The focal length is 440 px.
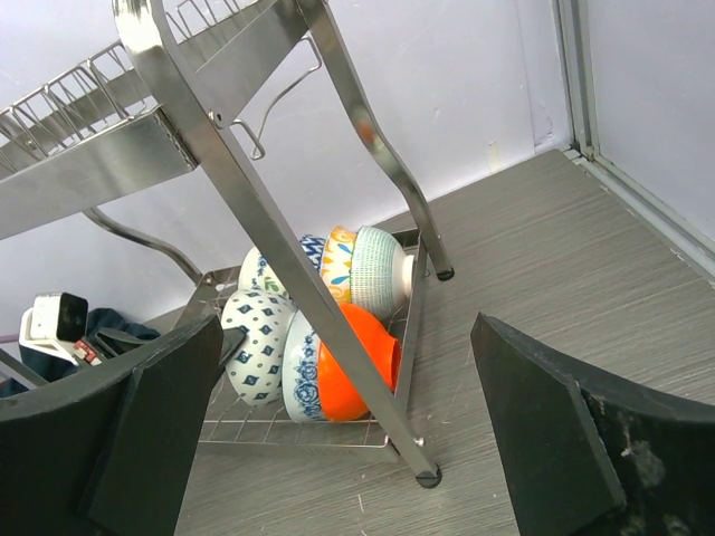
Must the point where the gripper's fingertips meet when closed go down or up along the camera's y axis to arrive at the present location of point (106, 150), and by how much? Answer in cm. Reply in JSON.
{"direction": "up", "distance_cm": 7.5}

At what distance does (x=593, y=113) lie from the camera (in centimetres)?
64.0

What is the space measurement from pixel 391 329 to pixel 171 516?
1.390 ft

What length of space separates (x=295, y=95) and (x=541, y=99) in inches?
14.33

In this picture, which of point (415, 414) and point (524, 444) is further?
point (415, 414)

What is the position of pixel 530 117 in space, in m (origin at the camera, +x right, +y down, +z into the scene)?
(0.272, -0.238, 0.666)

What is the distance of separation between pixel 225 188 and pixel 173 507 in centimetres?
13.8

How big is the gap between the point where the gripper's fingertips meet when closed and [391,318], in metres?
0.381

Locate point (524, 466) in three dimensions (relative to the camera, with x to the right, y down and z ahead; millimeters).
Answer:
(43, 48, 107)

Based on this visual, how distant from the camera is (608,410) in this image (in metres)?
0.072

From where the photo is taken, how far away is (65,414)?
2.81 inches

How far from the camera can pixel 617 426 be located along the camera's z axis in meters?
0.069

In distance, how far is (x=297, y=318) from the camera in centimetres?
40.3

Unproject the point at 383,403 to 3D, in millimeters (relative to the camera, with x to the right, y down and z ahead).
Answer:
(23, 95, 320)

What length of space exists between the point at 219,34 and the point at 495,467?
0.456m

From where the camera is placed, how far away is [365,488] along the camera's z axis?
413 millimetres

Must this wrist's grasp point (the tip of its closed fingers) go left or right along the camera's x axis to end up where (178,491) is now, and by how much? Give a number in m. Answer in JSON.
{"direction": "left", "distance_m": 0.044}

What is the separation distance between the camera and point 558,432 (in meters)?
0.089

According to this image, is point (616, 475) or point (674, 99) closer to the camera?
point (616, 475)

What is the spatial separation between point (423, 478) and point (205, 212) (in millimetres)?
533

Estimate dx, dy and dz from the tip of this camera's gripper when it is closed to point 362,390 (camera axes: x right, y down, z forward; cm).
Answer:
(1.0, 6.5, 16.3)

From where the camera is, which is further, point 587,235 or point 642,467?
point 587,235

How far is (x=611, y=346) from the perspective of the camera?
16.10 inches

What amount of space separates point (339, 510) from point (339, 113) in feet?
1.677

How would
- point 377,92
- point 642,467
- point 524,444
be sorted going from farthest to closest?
point 377,92
point 524,444
point 642,467

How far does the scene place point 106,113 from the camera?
0.495m

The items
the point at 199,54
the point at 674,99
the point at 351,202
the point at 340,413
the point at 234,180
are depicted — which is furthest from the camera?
the point at 351,202
